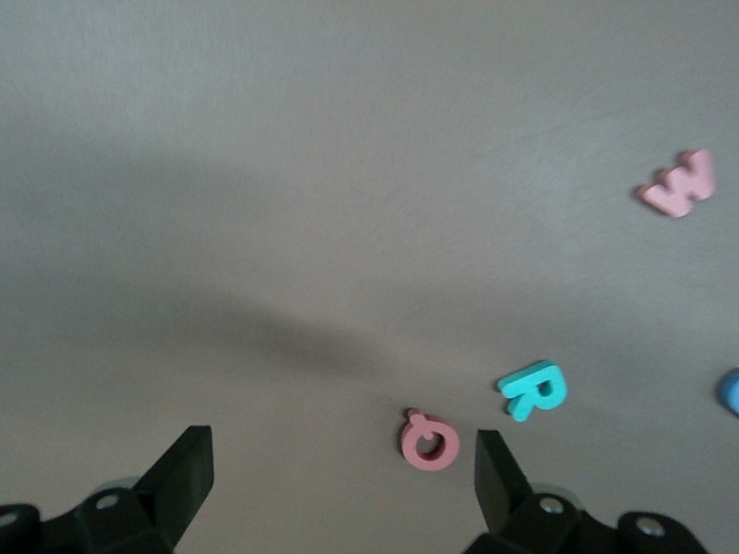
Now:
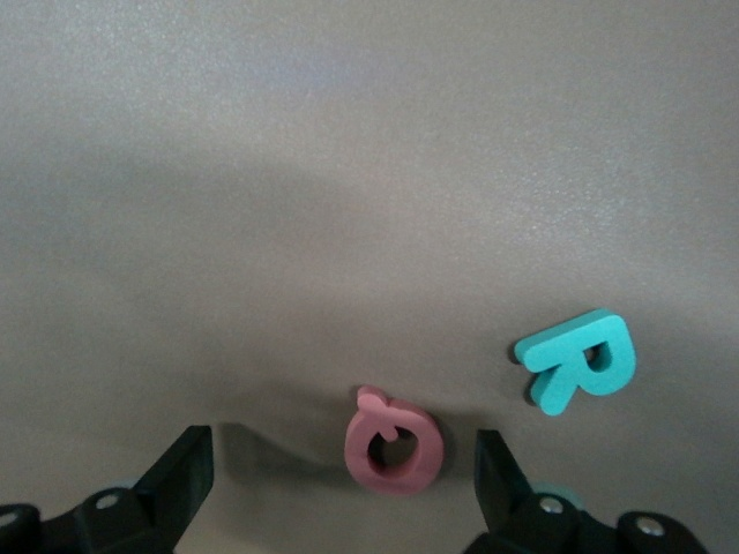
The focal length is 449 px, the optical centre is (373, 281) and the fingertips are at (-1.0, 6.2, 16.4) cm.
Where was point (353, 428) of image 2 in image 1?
[406, 432]
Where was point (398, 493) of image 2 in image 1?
[434, 470]
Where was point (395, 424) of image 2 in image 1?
[431, 430]
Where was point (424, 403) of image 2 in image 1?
[446, 417]
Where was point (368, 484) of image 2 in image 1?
[417, 465]
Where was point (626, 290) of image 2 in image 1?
[560, 349]
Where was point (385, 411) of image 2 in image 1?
[425, 423]
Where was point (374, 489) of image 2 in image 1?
[420, 468]
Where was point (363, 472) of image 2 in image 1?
[413, 458]
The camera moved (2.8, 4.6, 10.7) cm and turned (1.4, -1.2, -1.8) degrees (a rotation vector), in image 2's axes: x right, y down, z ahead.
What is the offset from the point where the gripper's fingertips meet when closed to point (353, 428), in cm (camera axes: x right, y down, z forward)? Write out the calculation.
In image 1: (406, 432)
Lens distortion: small
Without the rotation = (406, 432) rotated by (-1.4, 1.2, 1.8) degrees = (411, 446)
Shift in x = 411 - 353 = 58 px
Pixels from centre = 411 - 373 = 38 px
Depth = (focal length × move right - pixels from centre × move ahead) / shift = (449 × 2.8 - 38 × 10.7) / 58 = (1257.2 - 406.6) / 58 = 850.6 / 58 = 14.7 cm
Right of the camera = (x - centre x) × depth / focal length = (353 - 373) × 14.7 / 449 = -0.7 cm
Down from the camera = (y - centre y) × depth / focal length = (428 - 281) × 14.7 / 449 = 4.8 cm
Offset = (right, down, depth) - fingertips = (-0.7, 4.8, 14.7) - (-1.0, 6.2, 16.4) = (0.3, -1.4, -1.7) cm
Would the fingertips close on that exact spot? maybe
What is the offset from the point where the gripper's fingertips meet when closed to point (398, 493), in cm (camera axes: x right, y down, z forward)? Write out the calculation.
In image 1: (434, 470)
Lens distortion: small
Without the rotation = (434, 470) rotated by (-1.4, 1.2, 1.8) degrees = (438, 486)
Shift in x = 438 - 398 = 40 px
Pixels from centre = 438 - 373 = 65 px
Depth = (focal length × move right - pixels from centre × move ahead) / shift = (449 × 2.8 - 65 × 10.7) / 40 = (1257.2 - 695.5) / 40 = 561.7 / 40 = 14.0 cm
Right of the camera = (x - centre x) × depth / focal length = (398 - 373) × 14.0 / 449 = 0.8 cm
Down from the camera = (y - centre y) × depth / focal length = (493 - 281) × 14.0 / 449 = 6.6 cm
Offset = (right, down, depth) - fingertips = (0.8, 6.6, 14.0) - (-1.0, 6.2, 16.4) = (1.8, 0.4, -2.4) cm
Would the fingertips close on that exact spot? yes
